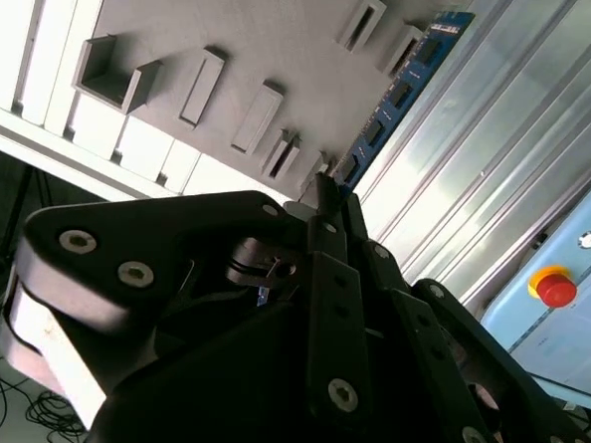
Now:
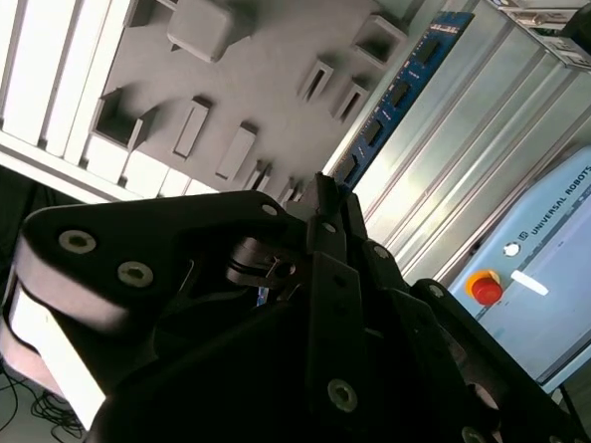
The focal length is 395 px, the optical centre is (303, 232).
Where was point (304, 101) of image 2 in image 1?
[346, 50]
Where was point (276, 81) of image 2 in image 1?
[309, 26]
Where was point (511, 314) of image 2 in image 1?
[578, 317]
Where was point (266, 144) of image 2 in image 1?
[295, 109]
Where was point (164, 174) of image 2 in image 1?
[168, 147]
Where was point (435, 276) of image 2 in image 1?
[487, 273]
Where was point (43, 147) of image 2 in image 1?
[18, 113]
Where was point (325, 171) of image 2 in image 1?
hidden
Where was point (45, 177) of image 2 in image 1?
[22, 152]
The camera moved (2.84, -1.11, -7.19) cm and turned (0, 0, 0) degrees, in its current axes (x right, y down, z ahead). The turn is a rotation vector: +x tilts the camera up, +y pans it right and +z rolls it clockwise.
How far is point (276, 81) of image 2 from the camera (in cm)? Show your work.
In image 1: (309, 26)
Lens distortion: small
Corrected for the turn = (309, 26) rotated by (0, 0, 0) degrees = (309, 26)
Disparity in y = 26 - 81 = -55 px
Pixels from centre = 26 - 232 = -206 px
Depth = (focal length * move down - pixels from centre * move ahead) / disparity = (395 * (-1.11) - (-206) * (-7.19)) / (-55) = (-438.45 - 1481.14) / (-55) = -1919.59 / (-55) = 34.9 cm
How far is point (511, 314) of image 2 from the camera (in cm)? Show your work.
In image 1: (578, 317)
Lens distortion: small
Corrected for the turn = (578, 317) rotated by (0, 0, 0) degrees = (578, 317)
Disparity in x = 578 - 511 = 67 px
Pixels from centre = 578 - 303 = 275 px
Depth = (focal length * move right - pixels from centre * move ahead) / disparity = (395 * 2.84 - 275 * (-7.19)) / 67 = (1121.8 - (-1977.25)) / 67 = 3099.05 / 67 = 46.3 cm
